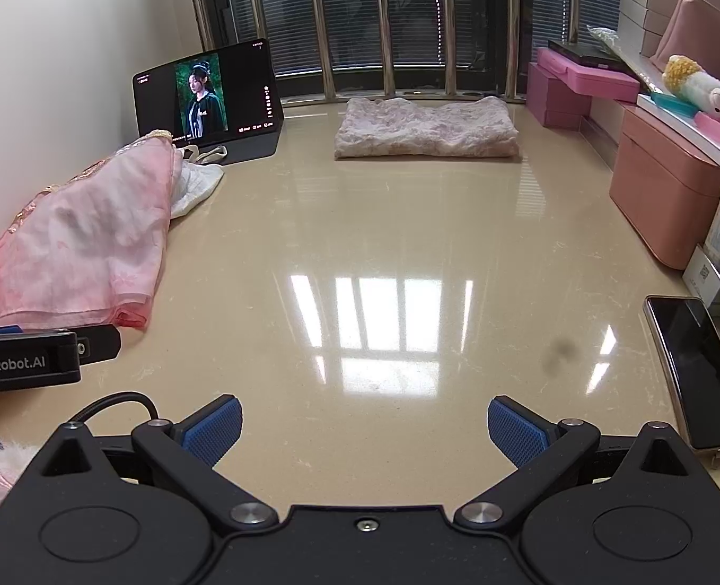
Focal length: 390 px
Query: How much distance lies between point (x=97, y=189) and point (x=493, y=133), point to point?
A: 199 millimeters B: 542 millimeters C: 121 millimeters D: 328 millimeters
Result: B
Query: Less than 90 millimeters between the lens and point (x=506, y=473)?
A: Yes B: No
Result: B
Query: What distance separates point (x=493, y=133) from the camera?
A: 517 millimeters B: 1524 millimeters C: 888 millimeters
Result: A
